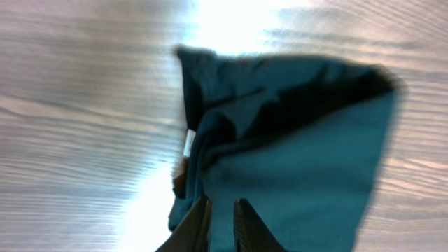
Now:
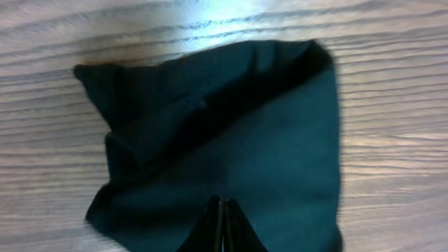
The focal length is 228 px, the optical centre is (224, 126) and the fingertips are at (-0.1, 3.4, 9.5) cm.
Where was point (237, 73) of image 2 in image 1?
[306, 80]
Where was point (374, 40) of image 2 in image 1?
[405, 74]
